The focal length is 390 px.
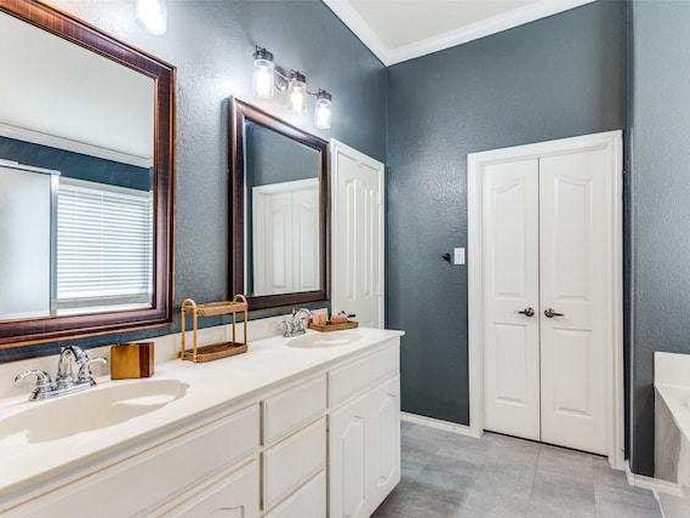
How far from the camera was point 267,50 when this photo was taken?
2.04m

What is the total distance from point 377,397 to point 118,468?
122cm

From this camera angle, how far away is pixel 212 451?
1072mm

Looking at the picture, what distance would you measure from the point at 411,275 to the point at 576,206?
1.23 m

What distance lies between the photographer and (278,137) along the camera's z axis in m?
2.10

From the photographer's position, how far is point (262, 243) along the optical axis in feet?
6.61

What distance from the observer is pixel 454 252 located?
2898mm

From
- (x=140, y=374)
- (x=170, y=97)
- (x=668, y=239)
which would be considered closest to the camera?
(x=140, y=374)

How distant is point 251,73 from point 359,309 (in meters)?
1.62

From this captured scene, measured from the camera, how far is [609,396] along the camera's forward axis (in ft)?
7.88

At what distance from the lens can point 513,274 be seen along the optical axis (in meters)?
2.75

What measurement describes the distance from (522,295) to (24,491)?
271cm

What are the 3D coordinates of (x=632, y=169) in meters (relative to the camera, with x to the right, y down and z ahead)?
(1.65, -0.52, 2.20)

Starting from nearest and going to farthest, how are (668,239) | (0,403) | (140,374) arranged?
(0,403) < (140,374) < (668,239)

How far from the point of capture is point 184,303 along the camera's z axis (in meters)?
1.58

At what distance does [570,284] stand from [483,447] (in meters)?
1.24

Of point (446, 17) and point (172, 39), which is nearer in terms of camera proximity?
point (172, 39)

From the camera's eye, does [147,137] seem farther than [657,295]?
No

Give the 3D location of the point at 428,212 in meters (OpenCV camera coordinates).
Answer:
(0.65, -0.36, 3.02)

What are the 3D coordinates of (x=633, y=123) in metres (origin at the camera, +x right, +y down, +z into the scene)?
(1.66, -0.78, 2.20)

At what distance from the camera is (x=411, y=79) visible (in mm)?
3108

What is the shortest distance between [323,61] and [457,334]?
209cm

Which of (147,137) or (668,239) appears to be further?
(668,239)
